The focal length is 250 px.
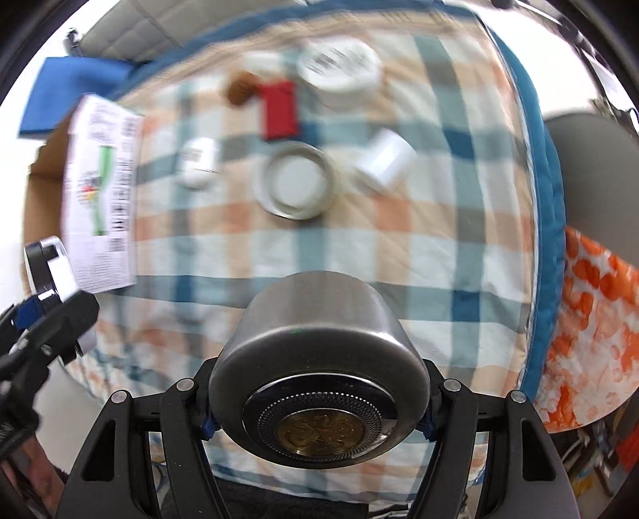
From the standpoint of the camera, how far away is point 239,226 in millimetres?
133

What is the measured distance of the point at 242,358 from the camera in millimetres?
60

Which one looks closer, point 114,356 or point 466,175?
point 466,175

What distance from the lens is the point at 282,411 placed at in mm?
62

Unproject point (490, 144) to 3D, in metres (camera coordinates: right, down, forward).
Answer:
(0.093, -0.068, 0.094)

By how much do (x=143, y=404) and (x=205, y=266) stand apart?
0.095 metres

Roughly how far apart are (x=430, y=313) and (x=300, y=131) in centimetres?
11.9

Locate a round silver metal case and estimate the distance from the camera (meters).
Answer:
(317, 359), 0.060 meters

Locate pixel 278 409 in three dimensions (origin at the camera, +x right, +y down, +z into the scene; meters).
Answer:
(-0.011, 0.039, 0.062)

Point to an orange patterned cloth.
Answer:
(590, 327)

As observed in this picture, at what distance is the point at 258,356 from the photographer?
0.060 metres

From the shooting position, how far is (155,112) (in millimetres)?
146

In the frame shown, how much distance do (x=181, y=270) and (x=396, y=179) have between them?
14.2 cm

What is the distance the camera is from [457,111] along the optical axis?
96 millimetres

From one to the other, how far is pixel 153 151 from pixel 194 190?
6.8cm

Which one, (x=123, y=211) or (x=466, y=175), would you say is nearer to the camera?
(x=466, y=175)

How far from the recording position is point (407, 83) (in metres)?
0.098

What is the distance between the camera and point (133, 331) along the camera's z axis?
0.169 metres

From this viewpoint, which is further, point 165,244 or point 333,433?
point 165,244
